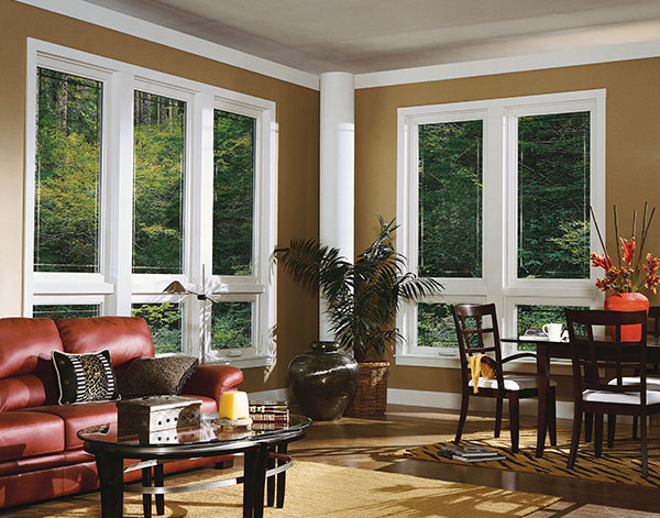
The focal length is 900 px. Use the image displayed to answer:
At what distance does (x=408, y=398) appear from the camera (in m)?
8.04

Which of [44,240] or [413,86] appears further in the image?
[413,86]

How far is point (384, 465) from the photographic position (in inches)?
212

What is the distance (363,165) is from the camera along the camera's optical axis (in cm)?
834

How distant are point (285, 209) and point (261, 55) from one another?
4.95ft

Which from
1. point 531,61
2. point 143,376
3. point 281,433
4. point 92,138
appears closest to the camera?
point 281,433

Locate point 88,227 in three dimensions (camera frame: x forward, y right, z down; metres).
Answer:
(6.25, -1.68, -0.22)

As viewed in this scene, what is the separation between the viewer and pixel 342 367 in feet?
22.9

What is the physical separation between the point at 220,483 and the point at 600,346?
305 cm

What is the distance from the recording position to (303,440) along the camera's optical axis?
6.21 m

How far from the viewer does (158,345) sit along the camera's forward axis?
6770 mm

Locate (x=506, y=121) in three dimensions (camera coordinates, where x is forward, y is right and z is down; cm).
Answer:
(770, 152, -118)

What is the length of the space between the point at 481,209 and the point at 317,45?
2039 millimetres

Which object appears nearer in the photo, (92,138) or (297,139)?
(92,138)

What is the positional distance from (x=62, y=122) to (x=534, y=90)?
3.86 metres

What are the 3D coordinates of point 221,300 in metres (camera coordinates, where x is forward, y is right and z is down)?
(7.35, -0.89, 0.34)

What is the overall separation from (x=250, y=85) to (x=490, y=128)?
6.88 feet

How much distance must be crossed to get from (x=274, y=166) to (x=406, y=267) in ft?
4.91

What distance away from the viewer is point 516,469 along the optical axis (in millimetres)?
5281

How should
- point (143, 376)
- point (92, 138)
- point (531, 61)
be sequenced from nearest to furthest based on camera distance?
point (143, 376), point (92, 138), point (531, 61)

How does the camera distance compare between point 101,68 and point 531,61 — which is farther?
point 531,61

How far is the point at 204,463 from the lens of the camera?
5191mm

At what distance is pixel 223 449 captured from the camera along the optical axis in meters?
3.63
